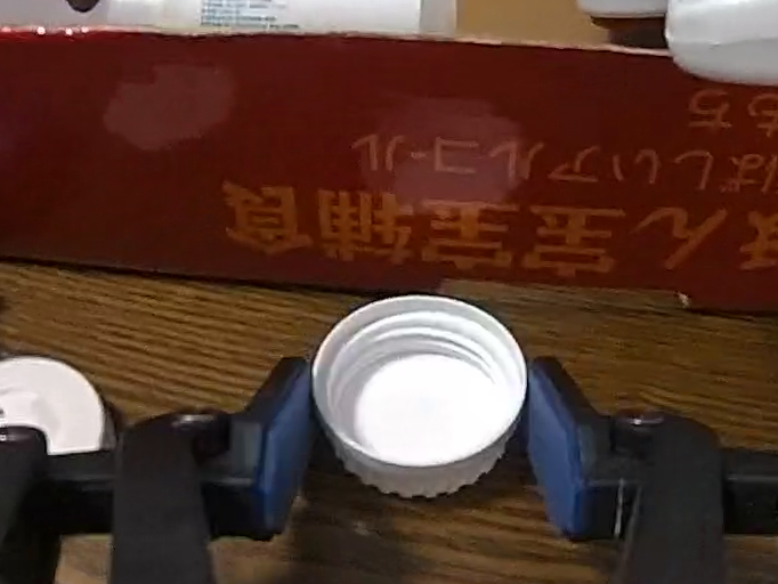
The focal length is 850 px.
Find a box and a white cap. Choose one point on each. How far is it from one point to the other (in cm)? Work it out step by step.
Box: at (516, 151), depth ≈ 16.5 cm
White cap: at (420, 382), depth ≈ 14.9 cm
Difference in the image plane ≈ 4.6 cm
Depth difference = 16.5 − 14.9 = 1.6 cm
Straight-line distance = √(difference in the image plane² + depth difference²) = √(4.6² + 1.6²) = 4.9 cm
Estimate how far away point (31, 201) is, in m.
0.188
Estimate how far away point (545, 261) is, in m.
0.185
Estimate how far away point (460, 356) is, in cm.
15.2
